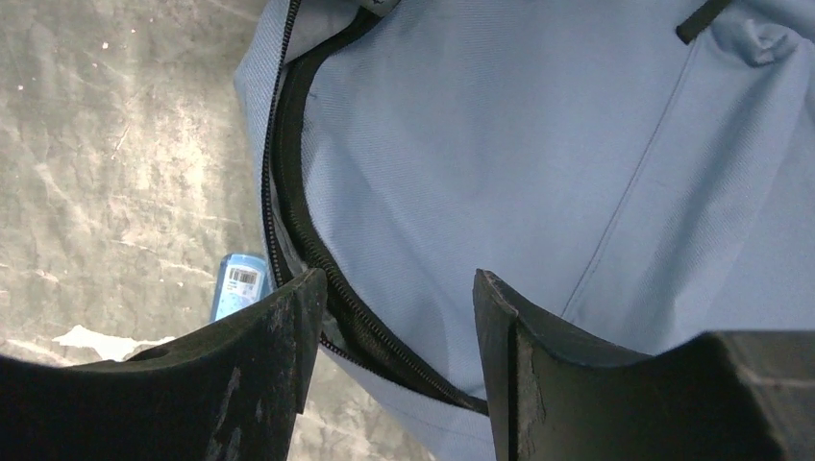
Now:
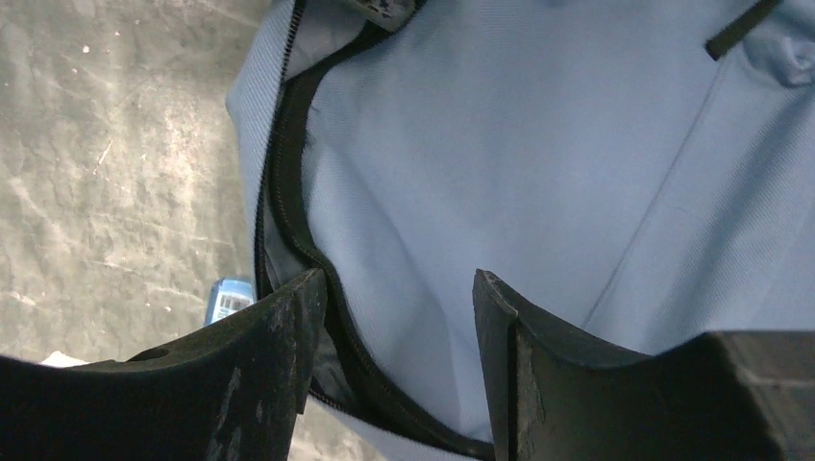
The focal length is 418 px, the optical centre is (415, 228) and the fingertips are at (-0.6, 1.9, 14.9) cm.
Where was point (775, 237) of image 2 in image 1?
[745, 203]
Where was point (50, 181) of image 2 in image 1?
[72, 166]
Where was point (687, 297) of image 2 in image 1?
[667, 264]
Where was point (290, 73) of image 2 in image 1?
[290, 55]
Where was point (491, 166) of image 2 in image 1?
[479, 144]
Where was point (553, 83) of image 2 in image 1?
[534, 67]
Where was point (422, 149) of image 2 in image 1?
[414, 128]
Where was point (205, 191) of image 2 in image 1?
[214, 173]
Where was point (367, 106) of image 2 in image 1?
[361, 91]
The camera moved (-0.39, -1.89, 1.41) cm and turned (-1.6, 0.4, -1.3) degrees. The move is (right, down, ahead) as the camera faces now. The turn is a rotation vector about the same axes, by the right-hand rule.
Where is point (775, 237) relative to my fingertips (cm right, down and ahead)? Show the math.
In image 1: (745, 203)
Lens distortion: small
Corrected for the turn = (745, 203) rotated by (1.6, -0.4, 1.3) degrees = (741, 199)
Disparity in y = 199 - 237 = -38 px
Pixels from centre = 199 - 228 = -29 px
Depth = (focal length * move down - pixels from centre * move ahead) / disparity = (418 * (-1.89) - (-29) * 1.41) / (-38) = (-790.02 - (-40.89)) / (-38) = -749.13 / (-38) = 19.7 cm
Right of the camera ≈ 17.2 cm
Down from the camera ≈ 0.4 cm
Offset = (right, down, depth) - fingertips = (17.2, 0.4, 19.7) - (-0.6, 1.9, 14.9) = (17.8, -1.5, 4.8) cm
Between the fingers? no
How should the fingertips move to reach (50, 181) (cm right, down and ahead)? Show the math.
In image 1: (72, 166)
Lens distortion: small
Corrected for the turn = (72, 166) rotated by (1.6, -0.4, 1.3) degrees = (67, 146)
Disparity in y = 146 - 181 = -35 px
Pixels from centre = 146 - 228 = -82 px
Depth = (focal length * move down - pixels from centre * move ahead) / disparity = (418 * (-1.89) - (-82) * 1.41) / (-35) = (-790.02 - (-115.62)) / (-35) = -674.4 / (-35) = 19.3 cm
Right of the camera ≈ -17.1 cm
Down from the camera ≈ -2.2 cm
Offset = (right, down, depth) - fingertips = (-17.1, -2.2, 19.3) - (-0.6, 1.9, 14.9) = (-16.5, -4.1, 4.4) cm
Between the fingers? no
